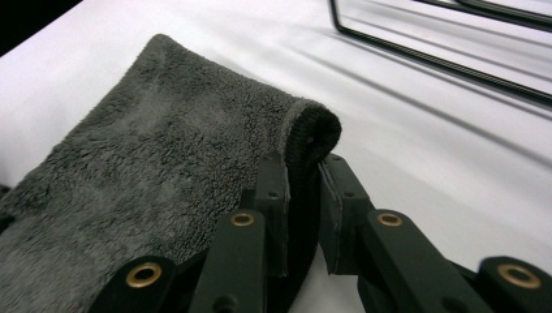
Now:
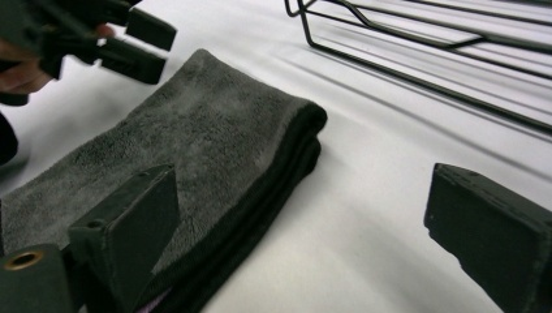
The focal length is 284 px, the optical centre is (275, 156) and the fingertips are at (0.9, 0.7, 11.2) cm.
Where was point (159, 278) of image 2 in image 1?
out of view
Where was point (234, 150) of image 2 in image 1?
[228, 193]
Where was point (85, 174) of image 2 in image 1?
[20, 229]
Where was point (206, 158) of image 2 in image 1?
[186, 205]
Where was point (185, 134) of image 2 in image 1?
[152, 168]
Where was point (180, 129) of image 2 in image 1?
[143, 160]
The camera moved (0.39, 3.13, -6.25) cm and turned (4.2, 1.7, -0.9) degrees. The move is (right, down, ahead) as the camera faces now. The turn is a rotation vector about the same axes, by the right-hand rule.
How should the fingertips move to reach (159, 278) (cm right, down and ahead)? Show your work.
Match in image 1: out of view, so can't triangulate
Depth by eye ≈ 12.8 cm
Right of the camera = (x - centre x) · depth / focal length = (159 - 275) · 12.8 / 284 = -5.2 cm
Down from the camera = (y - centre y) · depth / focal length = (278 - 156) · 12.8 / 284 = 5.5 cm
From the fingertips = (right, down, depth) - fingertips = (-5.2, 5.5, 12.8) - (0.9, 0.7, 11.2) = (-6.1, 4.8, 1.6) cm
Would the fingertips close on that exact spot? no
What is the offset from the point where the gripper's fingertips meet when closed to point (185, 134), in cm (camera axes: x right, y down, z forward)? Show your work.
Match in image 1: (152, 168)
Lens distortion: small
Without the rotation = (152, 168) rotated by (-4.2, -1.7, 0.9) degrees = (141, 187)
Parallax in y = 187 - 134 = 53 px
Pixels from centre = 187 - 156 = 31 px
Depth = (focal length · move down - pixels from centre · move ahead) / parallax = (284 · 3.13 - 31 · (-6.25)) / 53 = (888.92 - (-193.75)) / 53 = 1082.67 / 53 = 20.4 cm
Right of the camera = (x - centre x) · depth / focal length = (185 - 275) · 20.4 / 284 = -6.5 cm
Down from the camera = (y - centre y) · depth / focal length = (134 - 156) · 20.4 / 284 = -1.6 cm
From the fingertips = (right, down, depth) - fingertips = (-6.5, -1.6, 20.4) - (0.9, 0.7, 11.2) = (-7.4, -2.3, 9.2) cm
Would the fingertips close on that exact spot? no
